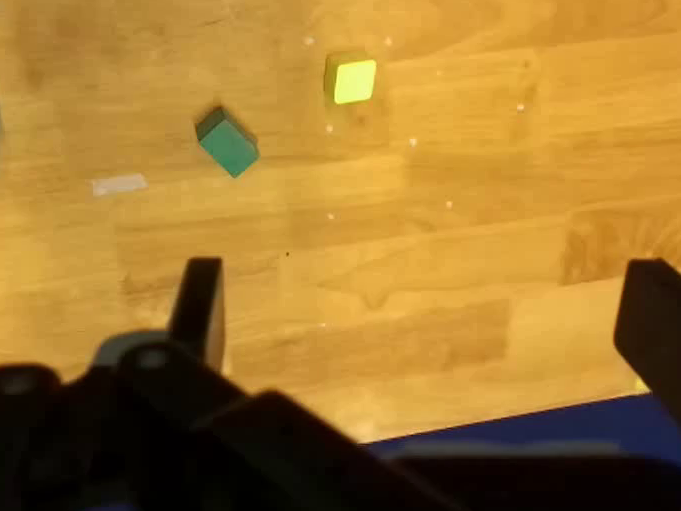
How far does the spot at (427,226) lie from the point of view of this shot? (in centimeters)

about 66 centimeters

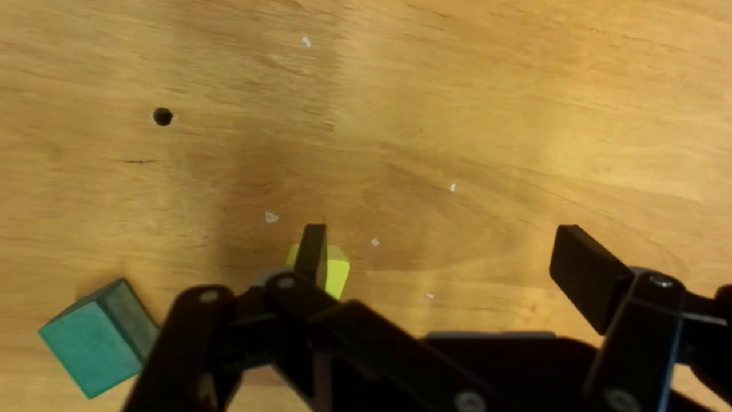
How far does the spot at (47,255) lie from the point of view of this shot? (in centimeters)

about 22 centimeters

